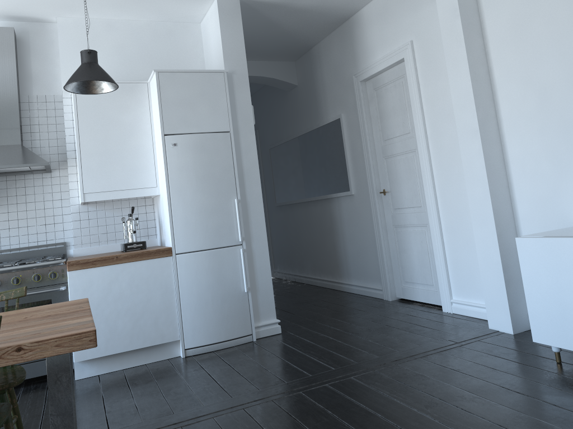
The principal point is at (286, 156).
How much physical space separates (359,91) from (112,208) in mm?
2807

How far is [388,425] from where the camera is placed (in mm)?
2317

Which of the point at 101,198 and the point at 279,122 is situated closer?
the point at 101,198

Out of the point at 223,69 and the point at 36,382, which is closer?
the point at 36,382

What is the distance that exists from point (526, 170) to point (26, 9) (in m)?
4.34

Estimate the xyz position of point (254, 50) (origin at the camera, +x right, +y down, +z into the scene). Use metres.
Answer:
(-0.41, -1.33, 6.21)

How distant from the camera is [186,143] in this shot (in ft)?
13.7

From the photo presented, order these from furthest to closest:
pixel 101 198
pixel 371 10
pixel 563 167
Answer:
pixel 371 10
pixel 101 198
pixel 563 167

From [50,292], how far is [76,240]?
670mm

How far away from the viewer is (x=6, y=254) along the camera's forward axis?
4258mm

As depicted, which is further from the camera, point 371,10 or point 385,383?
point 371,10

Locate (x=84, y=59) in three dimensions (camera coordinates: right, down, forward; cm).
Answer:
(-149, -71, 364)

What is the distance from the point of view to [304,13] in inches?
205

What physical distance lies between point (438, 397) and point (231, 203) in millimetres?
2283

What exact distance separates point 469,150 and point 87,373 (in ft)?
11.0

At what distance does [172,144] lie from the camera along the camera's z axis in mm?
4127

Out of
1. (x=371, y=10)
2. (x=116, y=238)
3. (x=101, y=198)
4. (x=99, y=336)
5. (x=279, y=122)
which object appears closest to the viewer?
(x=99, y=336)

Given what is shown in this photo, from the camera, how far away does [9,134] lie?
4.24m

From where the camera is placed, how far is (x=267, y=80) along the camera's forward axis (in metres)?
6.81

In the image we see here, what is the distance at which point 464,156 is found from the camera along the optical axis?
149 inches

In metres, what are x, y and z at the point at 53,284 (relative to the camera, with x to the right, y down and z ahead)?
(-1.80, 0.99, 3.80)

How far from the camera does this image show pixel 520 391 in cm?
252

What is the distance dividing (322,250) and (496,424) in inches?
170
